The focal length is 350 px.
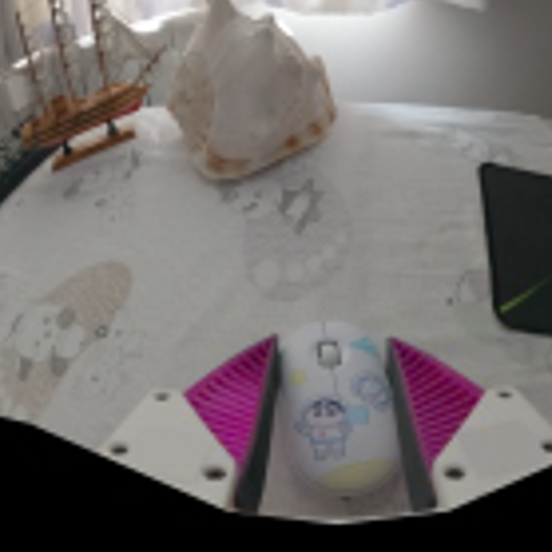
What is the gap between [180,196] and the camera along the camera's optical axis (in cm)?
32.4

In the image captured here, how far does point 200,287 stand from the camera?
25.5 cm

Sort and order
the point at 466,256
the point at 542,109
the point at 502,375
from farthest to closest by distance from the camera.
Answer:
the point at 542,109 > the point at 466,256 > the point at 502,375

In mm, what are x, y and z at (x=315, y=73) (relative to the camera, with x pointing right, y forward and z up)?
(37, 326, 215)

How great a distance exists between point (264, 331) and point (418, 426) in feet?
0.478

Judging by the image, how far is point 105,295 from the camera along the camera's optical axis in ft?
0.845

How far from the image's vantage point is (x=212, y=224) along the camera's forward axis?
11.65 inches

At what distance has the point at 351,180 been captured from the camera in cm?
31.3

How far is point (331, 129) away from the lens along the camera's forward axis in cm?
37.8

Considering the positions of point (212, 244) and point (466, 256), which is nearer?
point (466, 256)

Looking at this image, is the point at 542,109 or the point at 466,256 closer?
the point at 466,256

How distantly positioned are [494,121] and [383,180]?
0.224 metres

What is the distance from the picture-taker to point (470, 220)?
26.4cm

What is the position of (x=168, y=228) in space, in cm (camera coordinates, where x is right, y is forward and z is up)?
(-9.6, 29.7, 3.9)

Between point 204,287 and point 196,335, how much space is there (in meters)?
0.039

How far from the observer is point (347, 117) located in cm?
39.3

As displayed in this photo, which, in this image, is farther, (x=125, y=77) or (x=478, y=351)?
(x=125, y=77)

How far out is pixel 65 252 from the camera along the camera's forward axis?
291mm

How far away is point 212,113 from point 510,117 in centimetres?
39.8

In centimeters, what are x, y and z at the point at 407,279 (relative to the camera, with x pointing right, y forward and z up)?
(9.3, 23.7, -0.5)

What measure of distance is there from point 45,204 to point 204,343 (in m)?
0.285

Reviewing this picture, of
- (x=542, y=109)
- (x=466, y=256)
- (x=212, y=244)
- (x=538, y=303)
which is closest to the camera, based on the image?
(x=538, y=303)

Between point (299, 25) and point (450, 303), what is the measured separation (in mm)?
594
